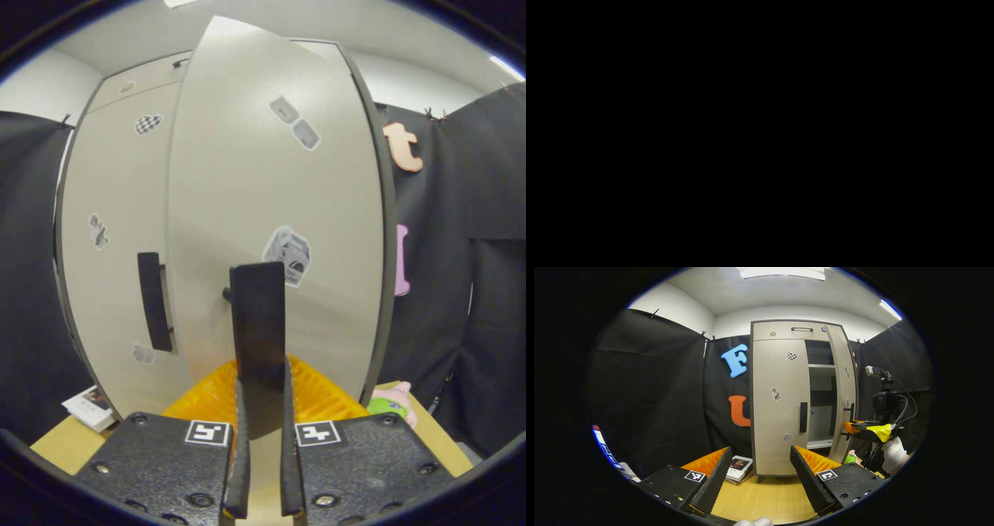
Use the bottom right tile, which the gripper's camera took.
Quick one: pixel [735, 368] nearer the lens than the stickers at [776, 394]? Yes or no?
No.
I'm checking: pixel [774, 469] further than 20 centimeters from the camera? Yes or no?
Yes.
